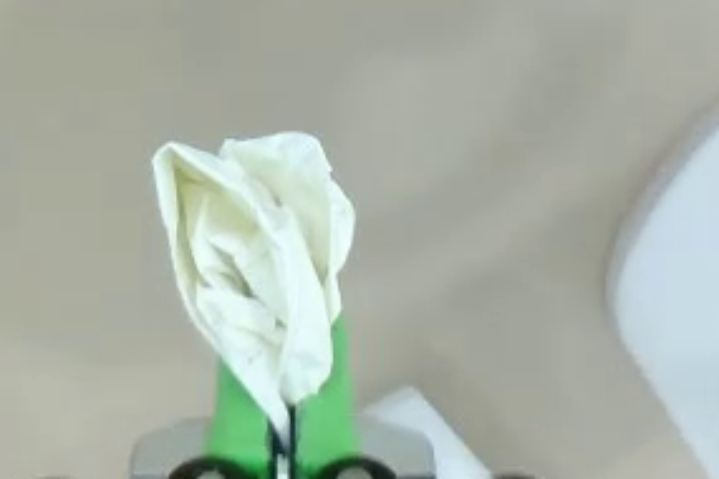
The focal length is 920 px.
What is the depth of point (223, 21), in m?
0.266
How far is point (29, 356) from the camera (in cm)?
30.8
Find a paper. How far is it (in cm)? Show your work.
Position in the image: (256, 210)
Edge pixels: (240, 138), (299, 399)
Span in pixels = √((299 - 240)² + (399 - 138)²) = 268 px
Real span ≈ 3.7 cm
Depth = focal length × real span / span in pixels = 920 × 3.7 / 268 = 12.7 cm
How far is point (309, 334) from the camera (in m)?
0.122
